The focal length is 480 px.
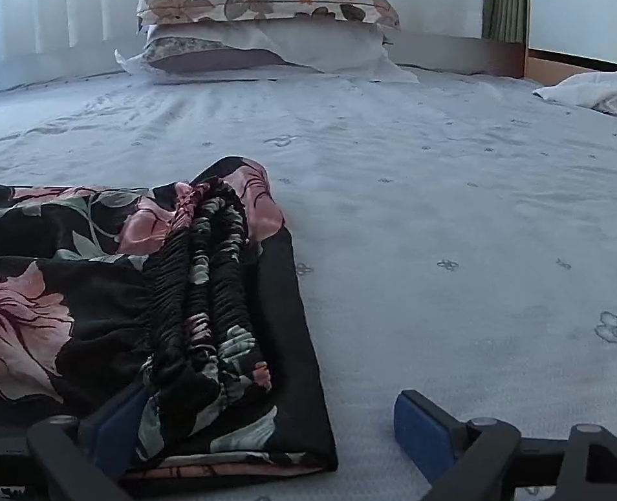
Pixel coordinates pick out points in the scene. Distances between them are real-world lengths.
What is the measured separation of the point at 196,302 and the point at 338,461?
0.081m

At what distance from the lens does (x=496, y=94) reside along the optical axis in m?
1.064

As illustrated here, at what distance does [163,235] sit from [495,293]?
0.551 ft

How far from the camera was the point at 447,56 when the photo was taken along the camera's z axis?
170.1 centimetres

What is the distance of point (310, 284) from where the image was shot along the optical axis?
0.795 feet

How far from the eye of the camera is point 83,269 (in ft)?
0.635

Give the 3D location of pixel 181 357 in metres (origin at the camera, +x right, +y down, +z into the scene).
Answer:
(-0.040, 0.034, 0.147)

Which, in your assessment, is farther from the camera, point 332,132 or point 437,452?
point 332,132

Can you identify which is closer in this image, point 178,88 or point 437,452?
point 437,452

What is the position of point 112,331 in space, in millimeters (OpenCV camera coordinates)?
(-70, 28, 161)

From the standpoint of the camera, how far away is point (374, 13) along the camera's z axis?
1.166 m

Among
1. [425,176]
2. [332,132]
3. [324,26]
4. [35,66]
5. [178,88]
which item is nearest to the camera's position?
[425,176]

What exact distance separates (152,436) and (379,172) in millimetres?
345

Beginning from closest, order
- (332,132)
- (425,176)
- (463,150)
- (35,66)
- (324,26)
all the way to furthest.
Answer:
(425,176) < (463,150) < (332,132) < (324,26) < (35,66)

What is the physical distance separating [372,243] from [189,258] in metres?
0.125

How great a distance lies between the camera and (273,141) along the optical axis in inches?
20.80

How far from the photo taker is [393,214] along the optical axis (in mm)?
337

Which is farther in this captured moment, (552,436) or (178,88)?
(178,88)

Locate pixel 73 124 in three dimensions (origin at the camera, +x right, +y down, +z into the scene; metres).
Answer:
(-0.364, -0.203, 0.676)

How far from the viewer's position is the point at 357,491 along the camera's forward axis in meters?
0.129

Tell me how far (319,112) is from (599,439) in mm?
704

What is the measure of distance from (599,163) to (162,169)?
0.514 metres

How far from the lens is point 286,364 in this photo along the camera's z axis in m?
0.163
